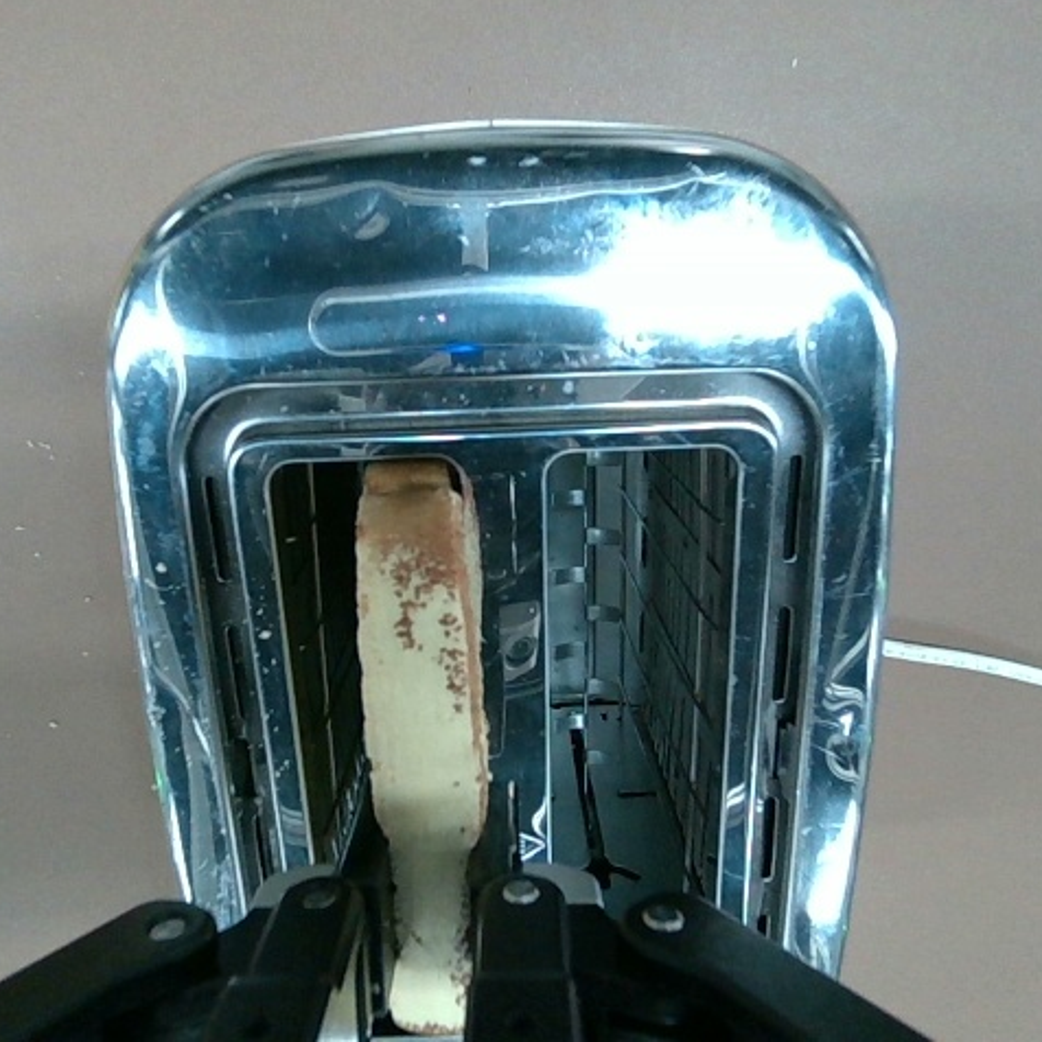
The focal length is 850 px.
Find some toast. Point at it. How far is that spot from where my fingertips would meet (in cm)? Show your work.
Where the fingertips would meet: pixel (439, 828), depth ≈ 16.4 cm
Toast: pixel (421, 714), depth ≈ 13.7 cm
Ahead = object depth − fingertip depth = 13.7 − 16.4 = -2.7 cm
Right of the fingertips ≈ -0.1 cm
Down from the fingertips ≈ -2.8 cm
Total distance = √(ahead² + right² + down²) = √((-2.7)² + (-0.1)² + (-2.8)²) = 3.9 cm
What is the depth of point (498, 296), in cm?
14.5
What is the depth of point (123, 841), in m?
0.393
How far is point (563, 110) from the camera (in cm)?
30.5
